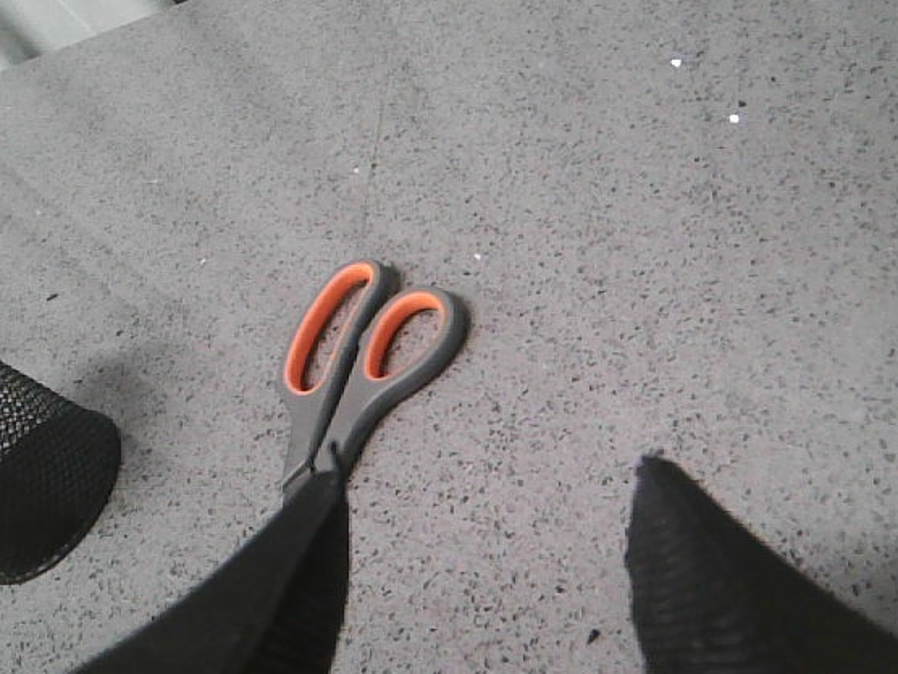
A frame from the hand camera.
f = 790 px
how far in front of the tool tip is the scissors near [336, 412], along the approach
The approach-axis offset between the TCP and the scissors near [336, 412] is 178 mm.

In which lateral direction, left or right, does the scissors near [336, 412] sit relative to the gripper?
With the gripper as reference, the scissors near [336, 412] sits to the left.

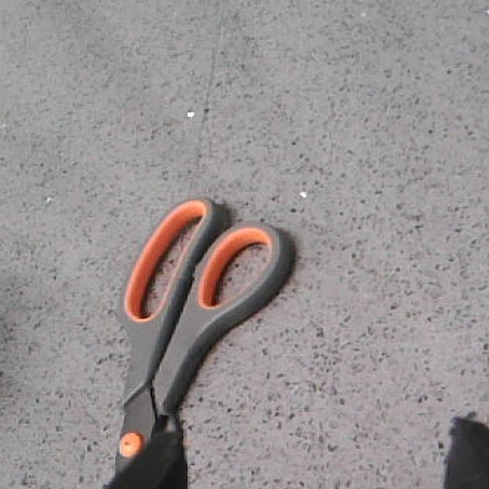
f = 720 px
how far in front of the tool tip is the scissors near [173, 336], along the approach
The approach-axis offset between the TCP and the scissors near [173, 336] is 182 mm.

In which lateral direction, left or right, does the scissors near [173, 336] sit relative to the gripper?
With the gripper as reference, the scissors near [173, 336] sits to the left.

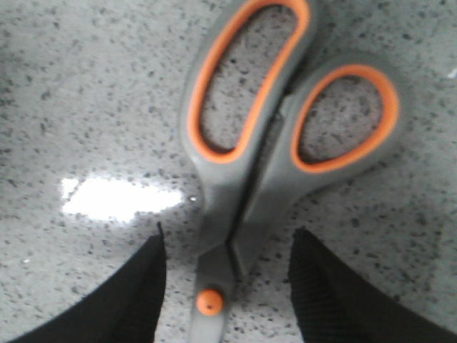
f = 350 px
how far in front of the tool tip is the scissors near [240, 218], along the approach
The approach-axis offset between the TCP and the scissors near [240, 218] is 18 mm.

